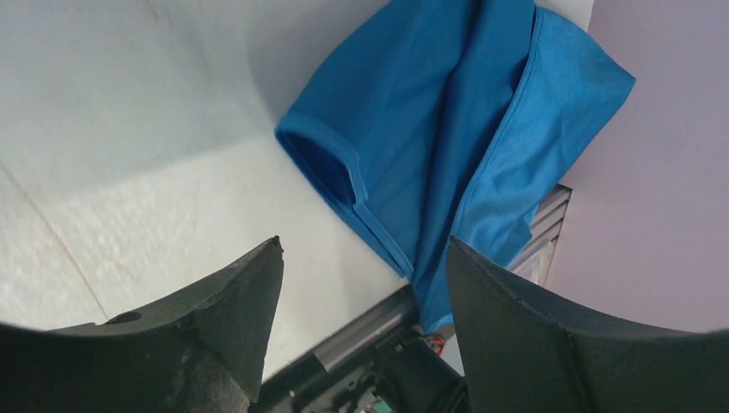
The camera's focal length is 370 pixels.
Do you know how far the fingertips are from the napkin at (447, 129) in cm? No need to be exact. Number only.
14

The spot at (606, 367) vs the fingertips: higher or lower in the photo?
lower

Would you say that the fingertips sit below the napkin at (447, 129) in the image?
yes

